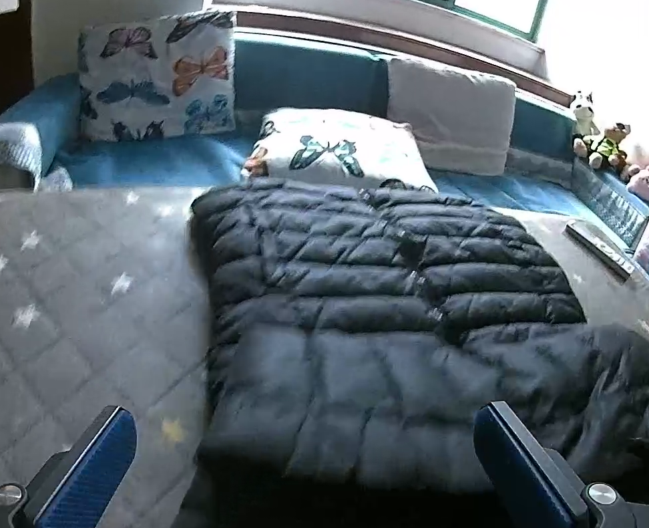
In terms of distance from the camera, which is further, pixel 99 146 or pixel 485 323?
pixel 99 146

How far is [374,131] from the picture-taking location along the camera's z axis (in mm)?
1386

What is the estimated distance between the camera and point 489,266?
1.421 feet

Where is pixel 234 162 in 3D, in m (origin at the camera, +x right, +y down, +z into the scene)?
(-0.286, -0.328, 1.274)

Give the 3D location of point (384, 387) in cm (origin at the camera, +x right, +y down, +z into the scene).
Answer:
(4.2, 8.5, 27.4)

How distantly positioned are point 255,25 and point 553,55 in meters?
1.993

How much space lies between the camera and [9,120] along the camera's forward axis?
88.5cm

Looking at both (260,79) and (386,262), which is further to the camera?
(260,79)

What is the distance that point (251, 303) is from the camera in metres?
0.321

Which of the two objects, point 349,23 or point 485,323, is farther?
point 349,23

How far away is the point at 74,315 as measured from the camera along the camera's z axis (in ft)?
1.042

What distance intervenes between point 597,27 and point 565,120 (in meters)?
0.791

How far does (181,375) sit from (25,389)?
13.4cm

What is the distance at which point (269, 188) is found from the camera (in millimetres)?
470

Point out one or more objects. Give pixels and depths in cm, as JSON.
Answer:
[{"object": "blue sofa", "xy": [143, 157], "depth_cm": 121.3}, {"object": "remote control", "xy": [600, 247], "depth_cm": 62.8}, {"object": "grey star-patterned mattress", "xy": [23, 304], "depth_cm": 31.0}]

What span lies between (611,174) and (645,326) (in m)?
1.598

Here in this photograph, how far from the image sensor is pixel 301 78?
151.8 cm

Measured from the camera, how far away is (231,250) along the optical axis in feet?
1.195
